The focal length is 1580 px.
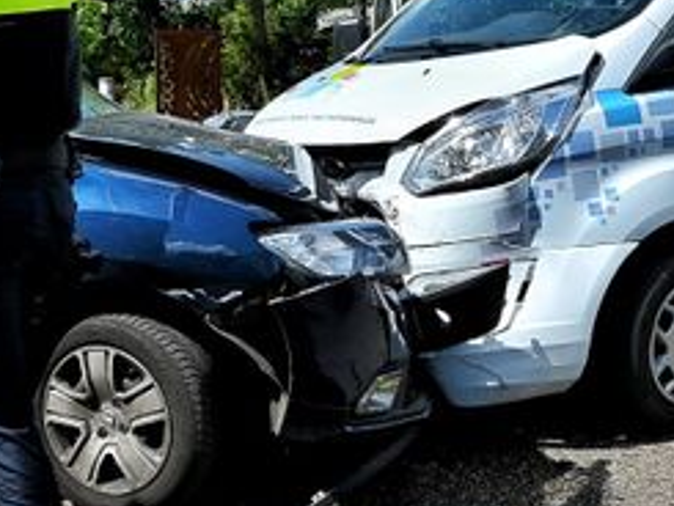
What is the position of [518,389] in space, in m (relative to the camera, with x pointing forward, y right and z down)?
(5.27, 0.60, 0.45)

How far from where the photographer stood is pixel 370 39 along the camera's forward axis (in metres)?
6.70

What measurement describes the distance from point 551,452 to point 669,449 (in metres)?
0.40

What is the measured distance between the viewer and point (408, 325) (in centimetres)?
520

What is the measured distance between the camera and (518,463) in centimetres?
537

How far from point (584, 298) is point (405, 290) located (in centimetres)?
61

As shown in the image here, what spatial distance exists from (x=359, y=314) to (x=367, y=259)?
0.62 ft

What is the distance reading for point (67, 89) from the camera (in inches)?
138

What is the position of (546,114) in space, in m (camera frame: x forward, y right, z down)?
(5.31, 0.69, -0.46)

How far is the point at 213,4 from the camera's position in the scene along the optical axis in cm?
4739

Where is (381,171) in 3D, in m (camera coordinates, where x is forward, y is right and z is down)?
(5.44, 0.15, -0.28)

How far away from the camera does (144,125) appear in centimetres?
527

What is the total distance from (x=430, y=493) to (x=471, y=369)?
18.4 inches

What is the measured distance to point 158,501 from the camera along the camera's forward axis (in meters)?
4.53

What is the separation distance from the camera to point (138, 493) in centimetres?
454

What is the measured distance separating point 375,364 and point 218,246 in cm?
58

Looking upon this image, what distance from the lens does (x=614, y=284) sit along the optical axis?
5.51 m

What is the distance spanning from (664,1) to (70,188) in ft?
9.07
